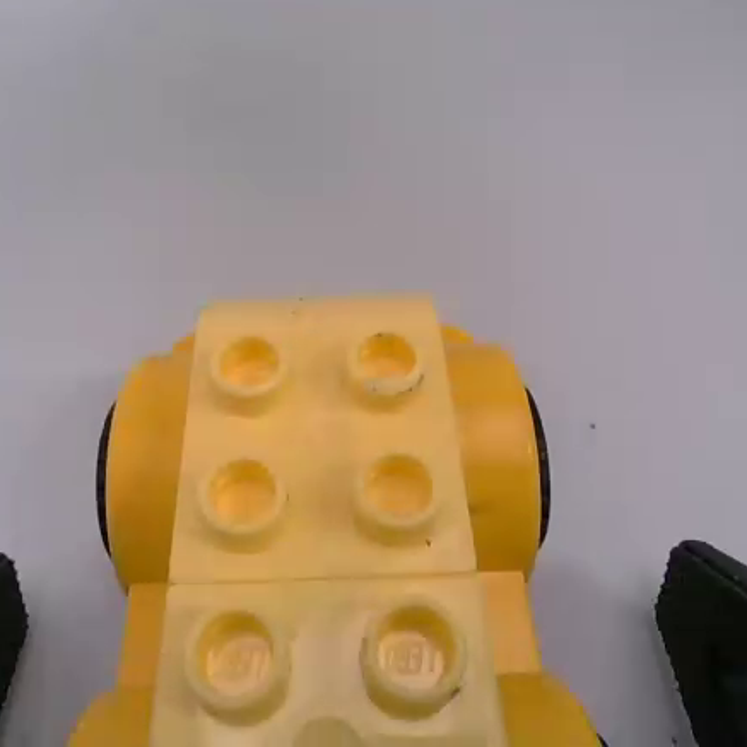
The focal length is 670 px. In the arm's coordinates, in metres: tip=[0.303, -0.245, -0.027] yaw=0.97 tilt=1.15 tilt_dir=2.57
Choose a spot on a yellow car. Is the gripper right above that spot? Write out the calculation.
Yellow car: pixel (323, 438)
Spot straight below the gripper: (341, 585)
Gap right in the picture ≈ 0.000 m
Gap up in the picture ≈ 0.006 m
Picture right, in the arm's axes = (cos(yaw), sin(yaw)) = (cos(0.97), sin(0.97)) = (0.565, 0.825)
Picture up, in the arm's axes = (-sin(yaw), cos(yaw)) = (-0.825, 0.565)
Move = gap right · picture right + gap up · picture up = 0.000 · (0.565, 0.825) + 0.006 · (-0.825, 0.565) = (-0.005, 0.003) m
New position = tip + move = (0.303, -0.245) + (-0.005, 0.003) = (0.298, -0.242) m
Length of the move = √((-0.005)² + 0.003²) = 0.006 m
Lined up (within 0.02 m)? 0.006 < 0.02, so yes
